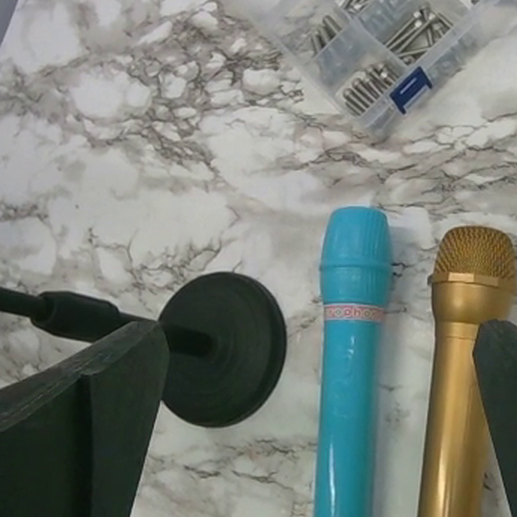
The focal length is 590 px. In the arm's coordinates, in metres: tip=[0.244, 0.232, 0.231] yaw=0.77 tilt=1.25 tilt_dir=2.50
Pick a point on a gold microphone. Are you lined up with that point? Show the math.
Gold microphone: pixel (459, 407)
Spot straight below the gripper: (496, 410)
Offset right in the picture ≈ -0.012 m
Offset up in the picture ≈ -0.001 m
Picture right, in the arm's axes = (cos(yaw), sin(yaw)) = (cos(0.77), sin(0.77)) = (0.718, 0.696)
Picture up, in the arm's axes = (-sin(yaw), cos(yaw)) = (-0.696, 0.718)
Move = offset right · picture right + offset up · picture up = -0.012 · (0.718, 0.696) + (-0.001) · (-0.696, 0.718) = (-0.008, -0.009) m
New position = tip + move = (0.244, 0.232) + (-0.008, -0.009) = (0.236, 0.223) m
Distance to move = √((-0.008)² + (-0.009)²) = 0.012 m
Lined up (within 0.02 m)? 0.012 < 0.02, so yes
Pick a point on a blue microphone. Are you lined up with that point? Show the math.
Blue microphone: pixel (347, 392)
Spot straight below the gripper: (496, 410)
Offset right in the picture ≈ -0.077 m
Offset up in the picture ≈ 0.012 m
Picture right, in the arm's axes = (cos(yaw), sin(yaw)) = (cos(0.77), sin(0.77)) = (0.718, 0.696)
Picture up, in the arm's axes = (-sin(yaw), cos(yaw)) = (-0.696, 0.718)
Move = offset right · picture right + offset up · picture up = -0.077 · (0.718, 0.696) + 0.012 · (-0.696, 0.718) = (-0.064, -0.045) m
New position = tip + move = (0.244, 0.232) + (-0.064, -0.045) = (0.180, 0.187) m
Distance to move = √((-0.064)² + (-0.045)²) = 0.078 m
Lined up (within 0.02 m)? 0.078 ≥ 0.02, so no
